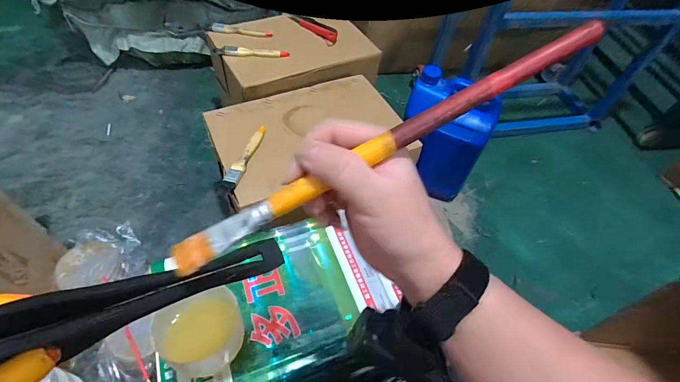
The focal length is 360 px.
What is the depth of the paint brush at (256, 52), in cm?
81.4
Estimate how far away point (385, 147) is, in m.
0.207
